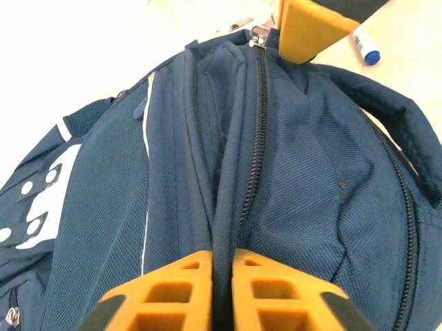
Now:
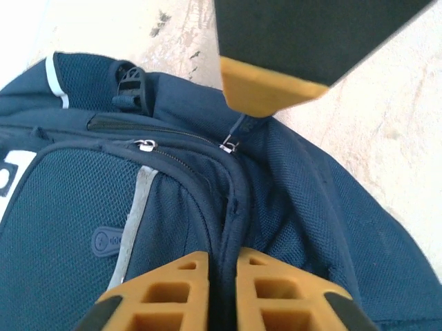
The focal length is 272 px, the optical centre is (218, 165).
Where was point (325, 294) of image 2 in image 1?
on the gripper
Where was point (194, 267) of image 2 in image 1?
on the gripper
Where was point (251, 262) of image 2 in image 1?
on the gripper
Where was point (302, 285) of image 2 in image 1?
on the gripper
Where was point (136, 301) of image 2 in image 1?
on the gripper
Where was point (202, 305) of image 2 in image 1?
on the gripper
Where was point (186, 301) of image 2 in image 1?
on the gripper
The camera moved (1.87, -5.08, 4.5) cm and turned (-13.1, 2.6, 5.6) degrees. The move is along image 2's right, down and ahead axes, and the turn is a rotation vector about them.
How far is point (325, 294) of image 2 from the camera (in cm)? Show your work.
Match in image 1: it moves with the camera, so can't triangulate
Depth by eye: about 6.2 cm
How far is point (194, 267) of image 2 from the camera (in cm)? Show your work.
Match in image 1: it moves with the camera, so can't triangulate
Depth by eye: about 8.0 cm
